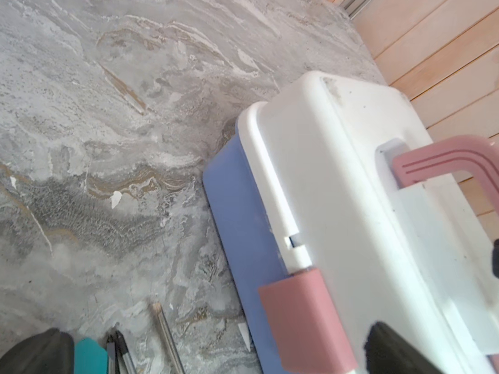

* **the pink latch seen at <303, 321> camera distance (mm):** 184
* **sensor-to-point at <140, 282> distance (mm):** 201
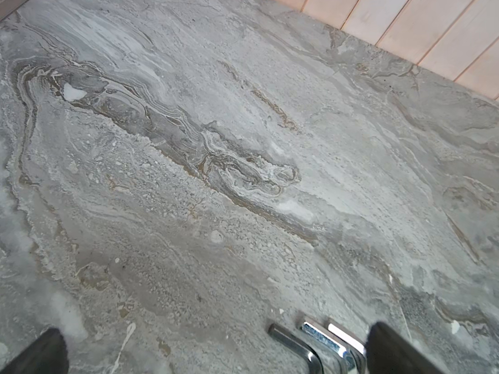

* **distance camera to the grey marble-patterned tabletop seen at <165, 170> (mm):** 262
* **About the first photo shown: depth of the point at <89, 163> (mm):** 207
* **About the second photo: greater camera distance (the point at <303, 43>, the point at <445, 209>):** point at <303, 43>
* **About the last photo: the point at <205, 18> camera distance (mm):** 387
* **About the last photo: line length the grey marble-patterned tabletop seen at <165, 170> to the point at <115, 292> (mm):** 100
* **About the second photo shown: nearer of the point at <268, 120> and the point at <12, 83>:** point at <12, 83>
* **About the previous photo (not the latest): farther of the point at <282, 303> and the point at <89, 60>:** point at <89, 60>
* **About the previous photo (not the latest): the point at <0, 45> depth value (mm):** 197
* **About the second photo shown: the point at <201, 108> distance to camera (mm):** 310
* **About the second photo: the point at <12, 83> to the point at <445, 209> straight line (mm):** 451
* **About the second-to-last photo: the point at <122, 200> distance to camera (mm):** 213
